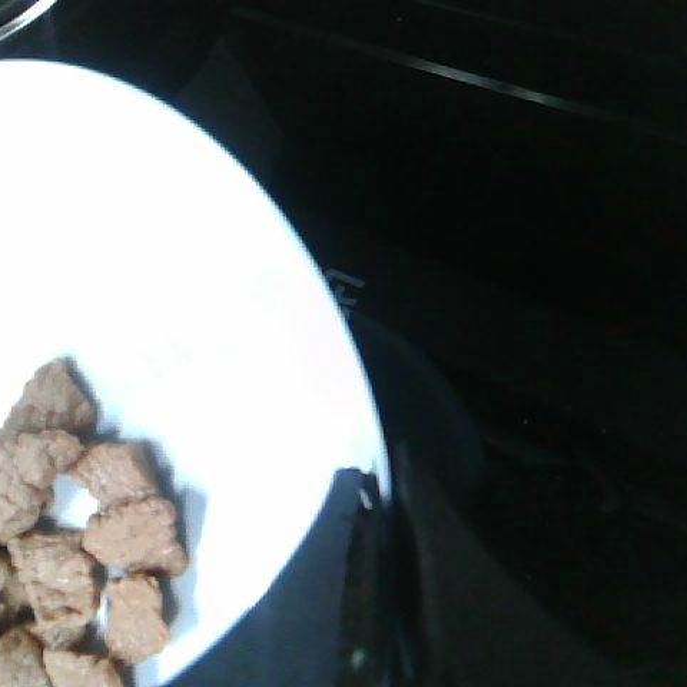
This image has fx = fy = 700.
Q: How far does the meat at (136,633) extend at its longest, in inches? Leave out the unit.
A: 0.6
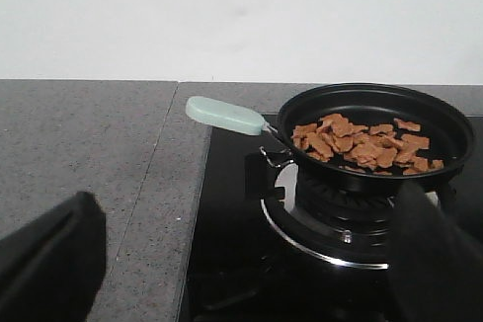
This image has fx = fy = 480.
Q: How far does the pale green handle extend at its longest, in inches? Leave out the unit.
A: 2.5
